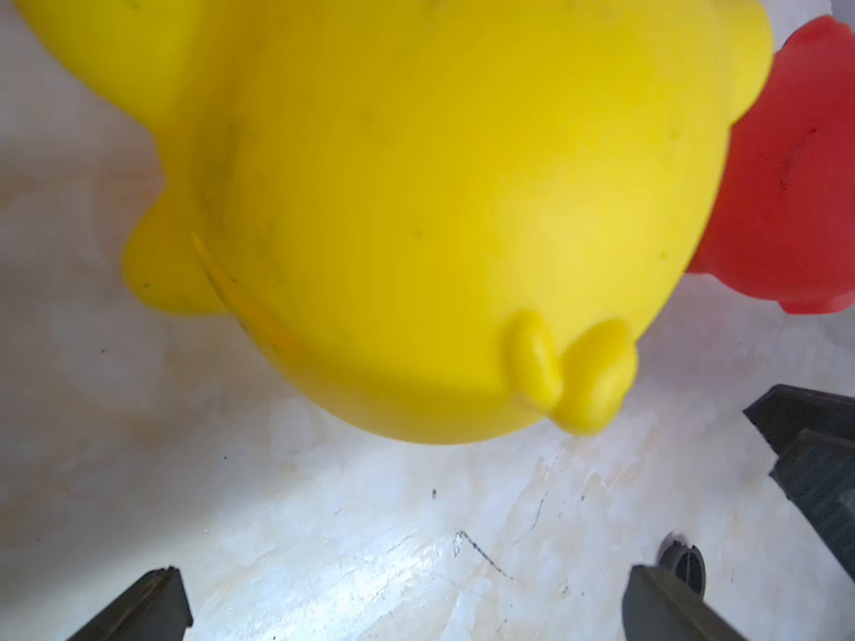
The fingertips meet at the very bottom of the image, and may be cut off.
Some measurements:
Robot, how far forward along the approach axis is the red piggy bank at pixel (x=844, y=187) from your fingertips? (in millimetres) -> 136mm
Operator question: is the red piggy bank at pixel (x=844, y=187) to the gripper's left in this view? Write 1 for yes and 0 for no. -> 0
